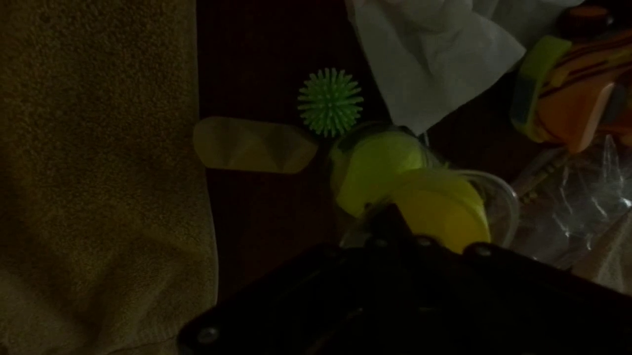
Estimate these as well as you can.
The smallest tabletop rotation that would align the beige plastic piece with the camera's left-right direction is 13°.
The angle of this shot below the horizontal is 50°.
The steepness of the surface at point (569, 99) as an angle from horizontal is 65°.
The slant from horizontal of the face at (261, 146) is 29°.
